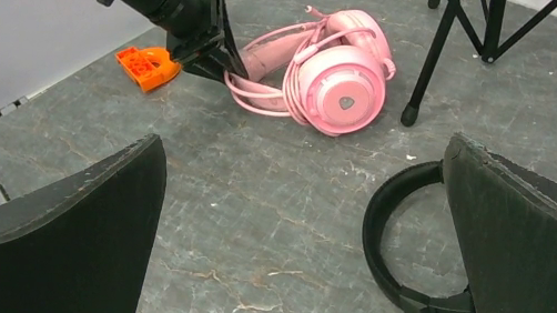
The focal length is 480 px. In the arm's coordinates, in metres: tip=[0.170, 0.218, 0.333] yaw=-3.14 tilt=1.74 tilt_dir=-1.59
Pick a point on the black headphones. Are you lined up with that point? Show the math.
Black headphones: at (451, 309)
Going straight down, the gripper lands: below the picture
Error right in the picture ≈ 0.078 m
Error up in the picture ≈ 0.067 m
Picture right, in the arm's axes = (cos(yaw), sin(yaw)) = (cos(-3.14), sin(-3.14)) = (-1.000, -0.002)
Picture up, in the arm's axes = (-sin(yaw), cos(yaw)) = (0.002, -1.000)
Move = error right × picture right + error up × picture up = 0.078 × (-1.000, -0.002) + 0.067 × (0.002, -1.000) = (-0.078, -0.067) m
Goal = tip + move = (0.170, 0.218) + (-0.078, -0.067) = (0.092, 0.151) m
Distance to move = √((-0.078)² + (-0.067)²) = 0.103 m
Lined up (within 0.02 m)? 0.103 ≥ 0.02, so no
